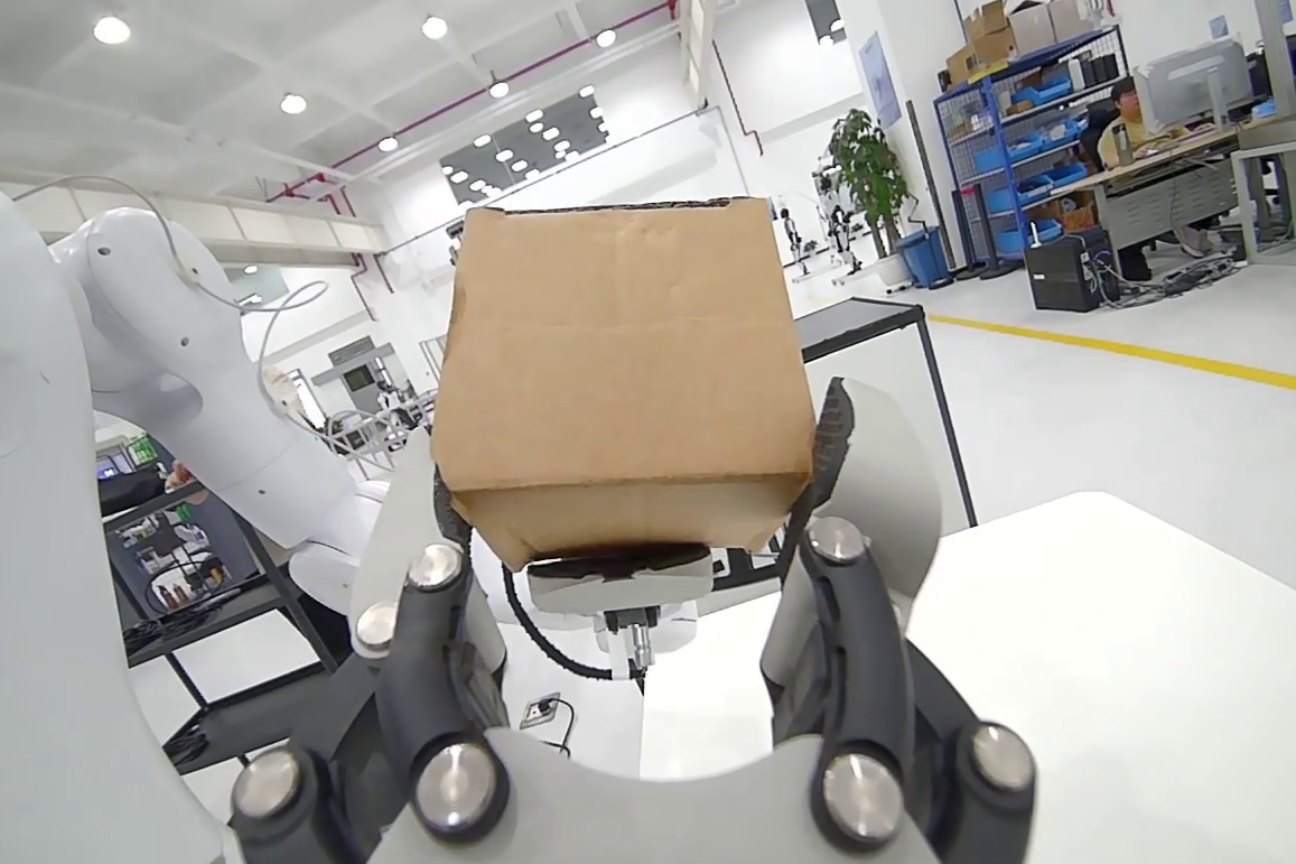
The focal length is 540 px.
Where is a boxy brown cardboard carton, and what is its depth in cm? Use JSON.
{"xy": [626, 384], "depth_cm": 11.1}
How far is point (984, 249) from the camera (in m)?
4.652
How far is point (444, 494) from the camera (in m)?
0.103
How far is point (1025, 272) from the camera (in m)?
4.426
